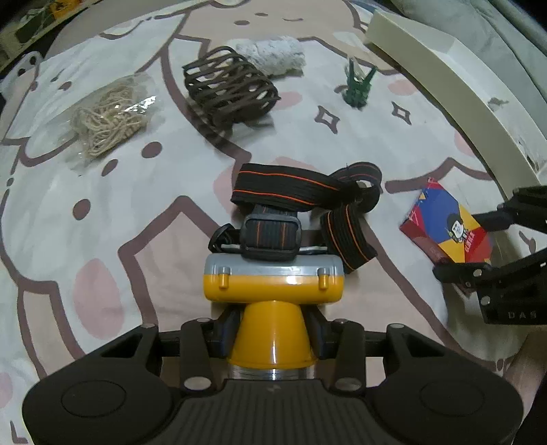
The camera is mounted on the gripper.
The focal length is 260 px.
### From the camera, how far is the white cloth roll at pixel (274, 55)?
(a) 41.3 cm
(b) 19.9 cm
b

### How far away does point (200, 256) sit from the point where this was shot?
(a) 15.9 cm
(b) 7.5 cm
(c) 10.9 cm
a

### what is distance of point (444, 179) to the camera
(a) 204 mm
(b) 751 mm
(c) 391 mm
a

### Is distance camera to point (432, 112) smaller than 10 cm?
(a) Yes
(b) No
b

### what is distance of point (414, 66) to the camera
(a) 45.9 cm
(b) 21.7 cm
b

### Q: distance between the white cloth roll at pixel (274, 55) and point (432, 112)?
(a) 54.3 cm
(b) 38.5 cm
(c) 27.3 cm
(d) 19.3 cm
d

